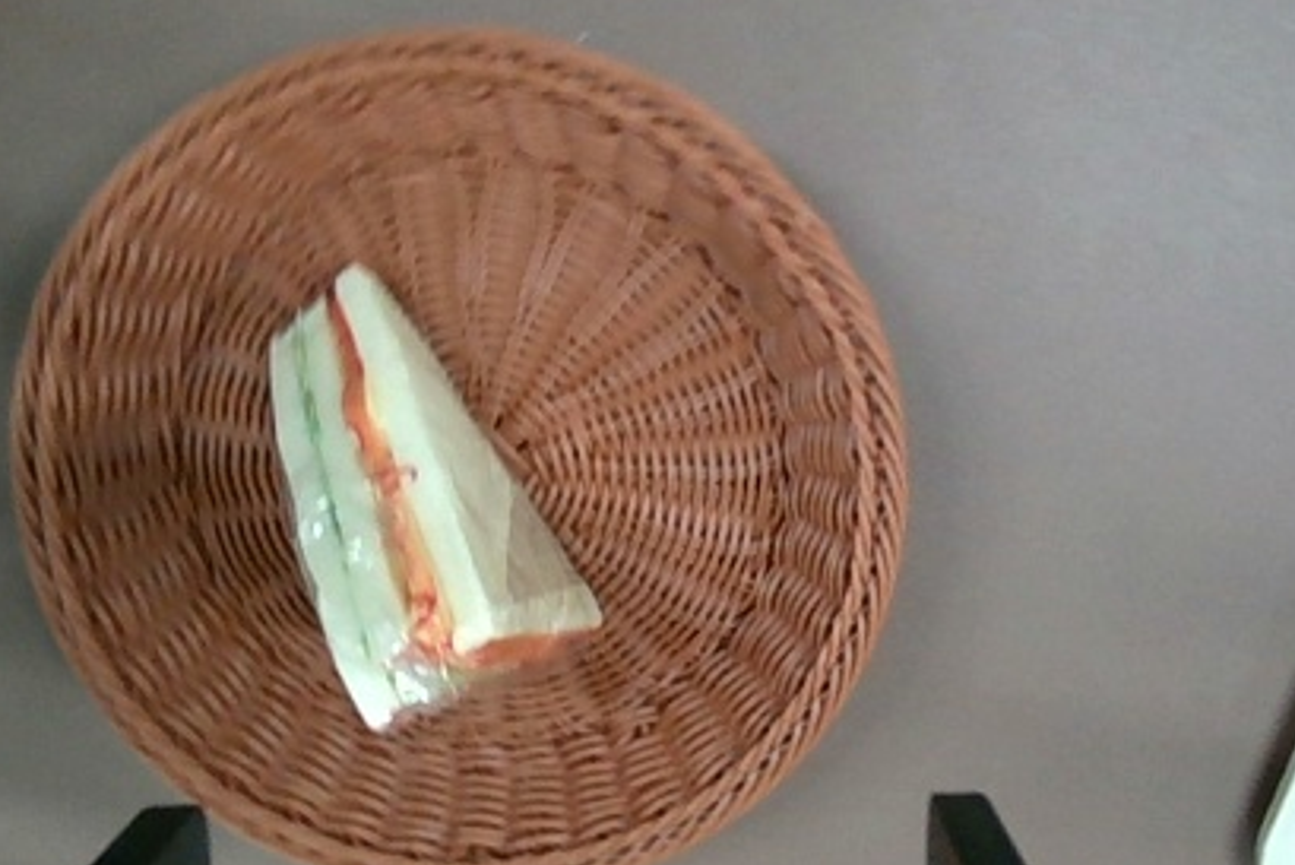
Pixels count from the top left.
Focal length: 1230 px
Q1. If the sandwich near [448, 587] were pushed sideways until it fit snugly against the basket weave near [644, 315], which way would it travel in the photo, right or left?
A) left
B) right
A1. B) right

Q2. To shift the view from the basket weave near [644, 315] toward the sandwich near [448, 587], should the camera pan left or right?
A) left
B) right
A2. A) left

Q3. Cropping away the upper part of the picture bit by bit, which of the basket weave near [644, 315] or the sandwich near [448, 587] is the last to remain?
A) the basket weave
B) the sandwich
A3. B) the sandwich

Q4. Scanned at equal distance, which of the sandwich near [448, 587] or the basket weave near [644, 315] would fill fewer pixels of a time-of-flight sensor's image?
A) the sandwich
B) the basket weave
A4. A) the sandwich

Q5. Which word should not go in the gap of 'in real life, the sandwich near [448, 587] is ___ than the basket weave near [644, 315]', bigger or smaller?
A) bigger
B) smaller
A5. A) bigger

